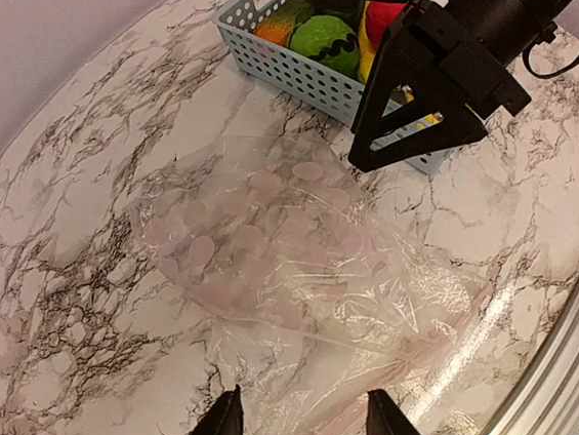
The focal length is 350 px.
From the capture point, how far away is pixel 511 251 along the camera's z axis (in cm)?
29.9

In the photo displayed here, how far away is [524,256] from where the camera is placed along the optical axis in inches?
11.63

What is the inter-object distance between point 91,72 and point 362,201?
1.461 ft

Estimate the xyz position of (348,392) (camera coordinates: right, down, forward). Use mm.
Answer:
(52, 155, 277)

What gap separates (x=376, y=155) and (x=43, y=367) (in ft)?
1.360

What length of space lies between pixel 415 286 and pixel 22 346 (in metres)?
0.457

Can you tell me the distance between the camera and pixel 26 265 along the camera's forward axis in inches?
13.86

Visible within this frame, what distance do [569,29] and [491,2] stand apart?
20.44 inches

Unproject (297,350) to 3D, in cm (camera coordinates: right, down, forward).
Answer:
(0.7, 11.8, 29.4)

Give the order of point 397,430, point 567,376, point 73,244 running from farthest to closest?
point 73,244 > point 567,376 > point 397,430

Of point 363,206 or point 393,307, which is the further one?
point 363,206

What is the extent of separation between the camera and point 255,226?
13.21 inches

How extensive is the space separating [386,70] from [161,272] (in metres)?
0.281

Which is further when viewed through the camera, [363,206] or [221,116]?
[221,116]

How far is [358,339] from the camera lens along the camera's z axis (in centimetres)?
29.2

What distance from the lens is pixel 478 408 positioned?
0.255 metres

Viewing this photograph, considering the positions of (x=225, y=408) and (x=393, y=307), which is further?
(x=393, y=307)

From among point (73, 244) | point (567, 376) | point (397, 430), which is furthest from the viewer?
point (73, 244)

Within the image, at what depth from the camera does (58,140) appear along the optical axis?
408mm

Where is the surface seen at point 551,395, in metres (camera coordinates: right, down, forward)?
(0.263, 0.178, 0.245)

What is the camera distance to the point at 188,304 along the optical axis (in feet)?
1.041

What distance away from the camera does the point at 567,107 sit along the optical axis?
34.8 cm

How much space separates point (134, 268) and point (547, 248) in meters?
0.437
